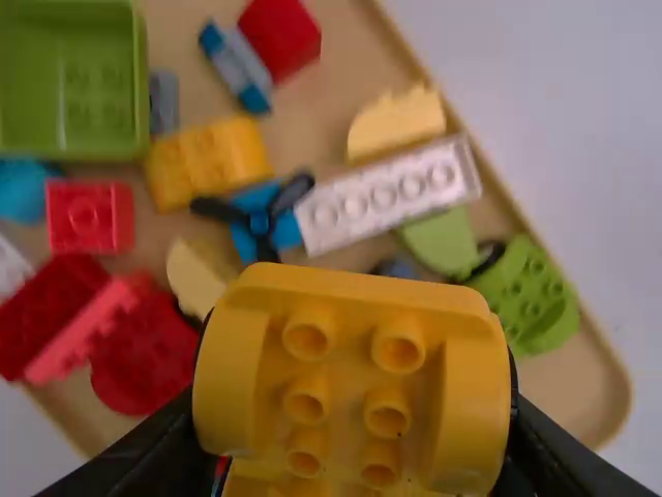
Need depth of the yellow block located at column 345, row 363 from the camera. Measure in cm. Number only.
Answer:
7.2
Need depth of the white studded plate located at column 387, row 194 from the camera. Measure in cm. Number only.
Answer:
20.6
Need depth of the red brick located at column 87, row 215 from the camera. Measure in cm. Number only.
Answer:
19.1
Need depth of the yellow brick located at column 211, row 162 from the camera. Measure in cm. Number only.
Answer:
19.5
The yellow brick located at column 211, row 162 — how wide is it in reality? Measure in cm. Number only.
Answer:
3.4
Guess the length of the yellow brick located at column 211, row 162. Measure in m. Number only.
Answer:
0.060
